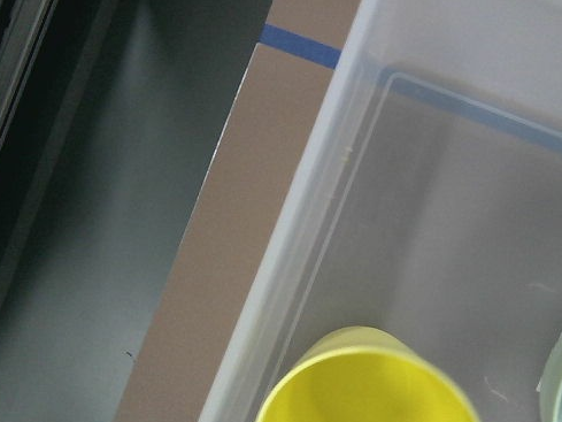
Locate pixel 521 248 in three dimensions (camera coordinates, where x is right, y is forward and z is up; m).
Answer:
(0.116, 0.252, -0.018)

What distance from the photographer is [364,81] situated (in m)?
0.25

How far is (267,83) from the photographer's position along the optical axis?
10.45 inches

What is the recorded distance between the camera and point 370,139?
0.26 meters

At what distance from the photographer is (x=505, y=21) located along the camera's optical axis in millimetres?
194

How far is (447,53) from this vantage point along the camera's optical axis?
23.5cm

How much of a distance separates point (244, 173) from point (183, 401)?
117 mm

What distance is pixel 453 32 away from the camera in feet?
0.71

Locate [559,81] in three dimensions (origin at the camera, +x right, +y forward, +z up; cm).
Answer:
(11.7, 22.0, 5.5)

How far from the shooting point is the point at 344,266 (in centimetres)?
25.9

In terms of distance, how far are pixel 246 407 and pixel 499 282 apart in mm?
136

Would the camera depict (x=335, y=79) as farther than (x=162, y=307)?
No

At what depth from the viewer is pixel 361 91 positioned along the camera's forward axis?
9.95 inches

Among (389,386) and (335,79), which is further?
(389,386)

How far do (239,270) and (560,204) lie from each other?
15.9 centimetres

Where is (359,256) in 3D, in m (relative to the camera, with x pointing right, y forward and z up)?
(0.038, 0.259, -0.022)

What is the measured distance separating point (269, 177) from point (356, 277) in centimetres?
6.5

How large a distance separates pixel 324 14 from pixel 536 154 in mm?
124

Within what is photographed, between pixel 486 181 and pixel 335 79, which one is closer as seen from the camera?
pixel 335 79

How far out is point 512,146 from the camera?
0.25m

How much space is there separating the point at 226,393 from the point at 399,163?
144 millimetres
